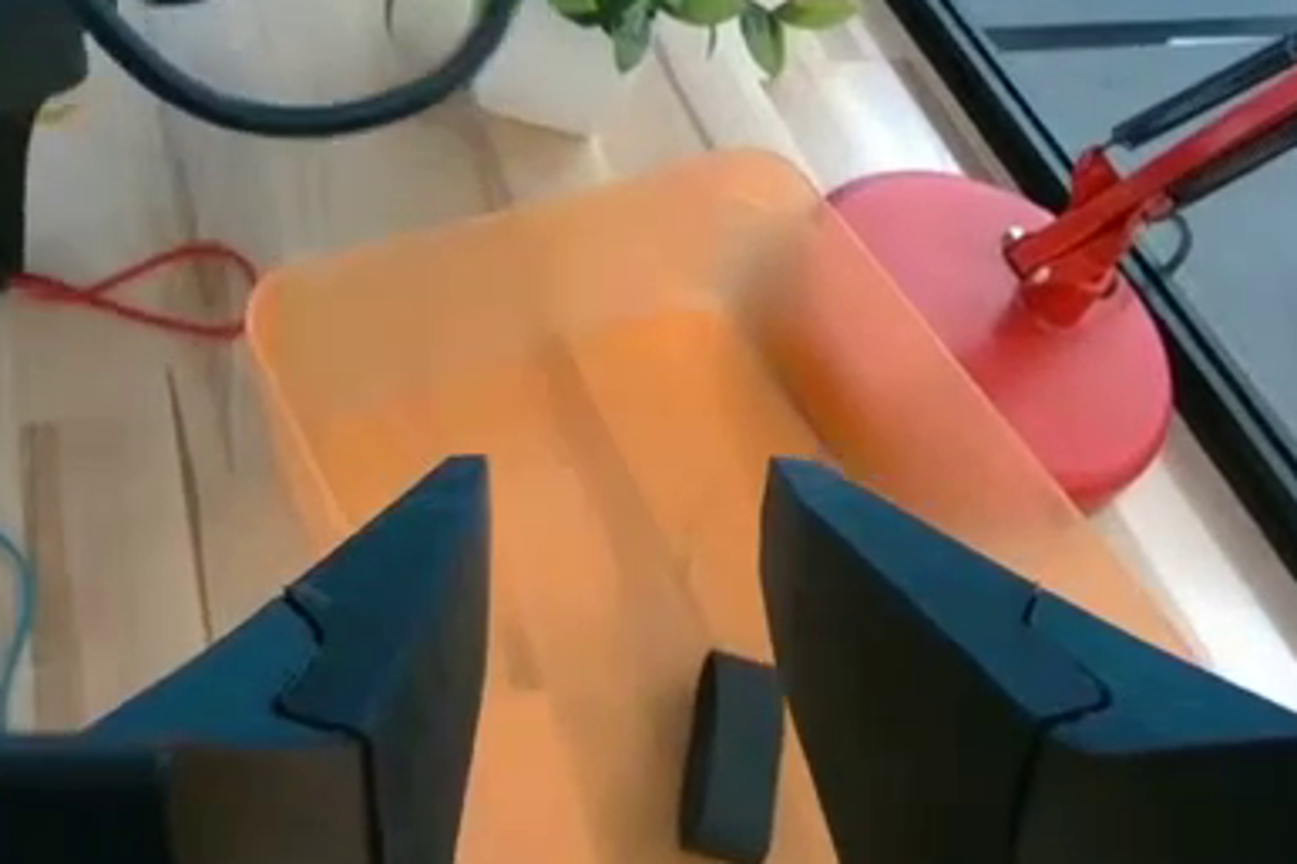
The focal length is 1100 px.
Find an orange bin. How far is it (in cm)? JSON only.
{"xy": [640, 334], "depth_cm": 38.7}
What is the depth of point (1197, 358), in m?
0.412
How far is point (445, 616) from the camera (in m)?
0.077
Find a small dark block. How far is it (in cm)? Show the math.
Pixel: (737, 724)
Edges: (721, 858), (744, 661)
Span in pixels = sqrt((744 - 721)^2 + (858 - 661)^2) = 198 px
Physical span: about 5.1 cm
Distance from the camera = focal length * physical span / span in pixels = 1100 * 5.1 / 198 = 28.3 cm
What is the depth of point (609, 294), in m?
0.379
